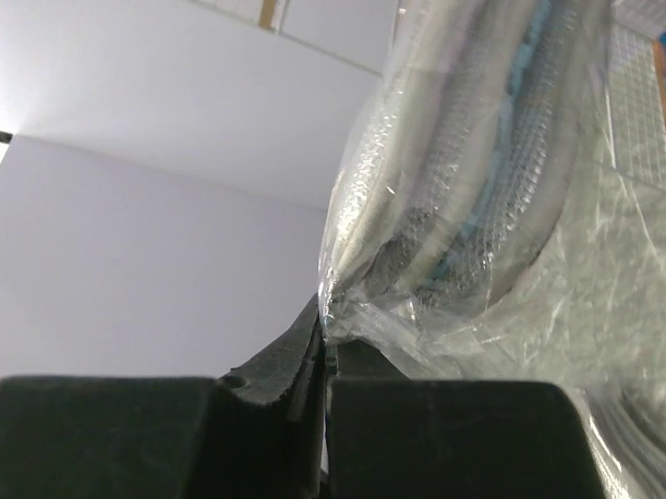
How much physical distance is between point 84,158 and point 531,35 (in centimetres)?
101.3

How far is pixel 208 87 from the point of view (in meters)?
0.682

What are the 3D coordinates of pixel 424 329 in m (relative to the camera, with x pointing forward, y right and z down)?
(0.123, 0.027, 0.023)

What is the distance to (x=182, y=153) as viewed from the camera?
0.883 meters

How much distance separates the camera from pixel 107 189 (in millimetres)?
917

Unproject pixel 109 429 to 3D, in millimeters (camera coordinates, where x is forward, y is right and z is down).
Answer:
(32, -17, 13)

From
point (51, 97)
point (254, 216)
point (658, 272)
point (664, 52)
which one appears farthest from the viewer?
point (254, 216)

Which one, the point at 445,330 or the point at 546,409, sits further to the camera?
the point at 445,330

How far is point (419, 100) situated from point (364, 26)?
0.477 meters

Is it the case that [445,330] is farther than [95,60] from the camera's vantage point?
No

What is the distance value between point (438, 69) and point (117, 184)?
3.132 feet

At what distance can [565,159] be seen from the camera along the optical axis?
112 millimetres

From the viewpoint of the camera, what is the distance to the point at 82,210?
89.1cm

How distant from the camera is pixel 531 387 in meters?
0.033

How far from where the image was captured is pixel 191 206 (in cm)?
95.3

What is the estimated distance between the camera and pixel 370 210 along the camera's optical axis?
0.366ft

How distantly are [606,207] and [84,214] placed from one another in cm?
92.2

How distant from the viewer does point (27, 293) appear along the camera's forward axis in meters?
0.818

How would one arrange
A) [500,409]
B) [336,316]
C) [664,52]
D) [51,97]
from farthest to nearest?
1. [51,97]
2. [664,52]
3. [336,316]
4. [500,409]

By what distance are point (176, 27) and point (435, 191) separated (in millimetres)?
597

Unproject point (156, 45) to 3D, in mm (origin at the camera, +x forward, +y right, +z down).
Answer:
(618, -254, -294)

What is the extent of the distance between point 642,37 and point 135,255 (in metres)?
0.902
